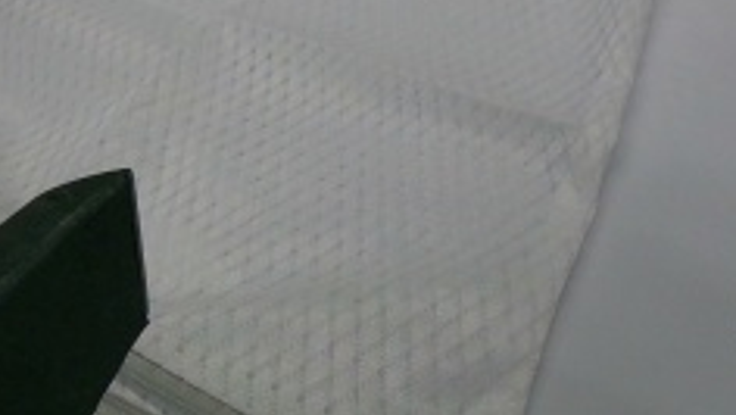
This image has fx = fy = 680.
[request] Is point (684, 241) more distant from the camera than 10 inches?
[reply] no
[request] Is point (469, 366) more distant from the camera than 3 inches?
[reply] yes
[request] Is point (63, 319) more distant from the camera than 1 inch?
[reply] yes
